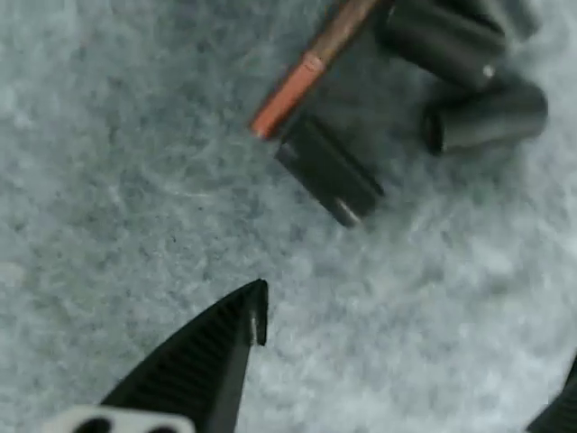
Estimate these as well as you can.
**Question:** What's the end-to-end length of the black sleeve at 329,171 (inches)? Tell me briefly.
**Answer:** around 1.4 in

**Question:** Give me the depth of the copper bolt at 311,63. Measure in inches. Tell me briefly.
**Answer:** 4.9 in from the camera.

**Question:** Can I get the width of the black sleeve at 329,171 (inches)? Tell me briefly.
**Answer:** It measures about 0.7 in.

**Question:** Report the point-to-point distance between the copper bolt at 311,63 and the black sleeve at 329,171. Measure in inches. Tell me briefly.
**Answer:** I'd say 1.3 in.

